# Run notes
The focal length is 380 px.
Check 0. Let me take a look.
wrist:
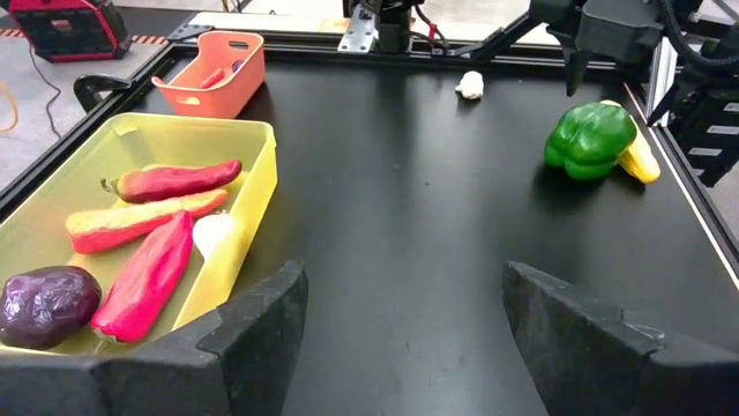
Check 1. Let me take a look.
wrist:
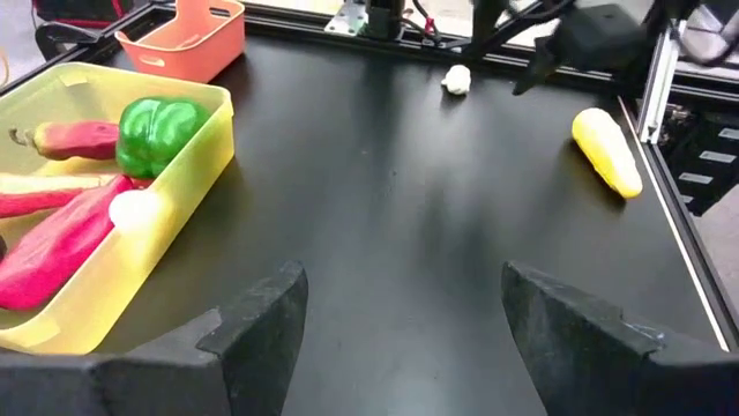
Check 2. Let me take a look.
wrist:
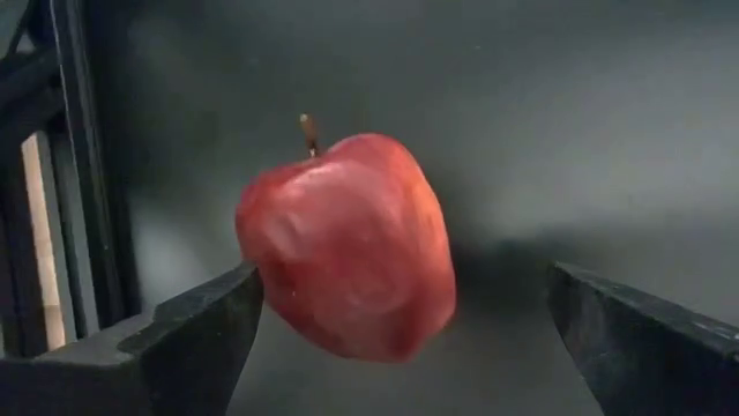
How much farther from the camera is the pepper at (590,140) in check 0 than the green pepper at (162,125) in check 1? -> 2.9 in
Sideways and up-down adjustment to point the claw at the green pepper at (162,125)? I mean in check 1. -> Left by 7.3 in / up by 0.7 in
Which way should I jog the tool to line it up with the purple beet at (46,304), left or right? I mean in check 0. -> Left
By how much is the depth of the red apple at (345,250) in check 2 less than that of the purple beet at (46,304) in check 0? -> 6.3 in
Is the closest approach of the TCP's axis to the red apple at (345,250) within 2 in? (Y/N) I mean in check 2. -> Y
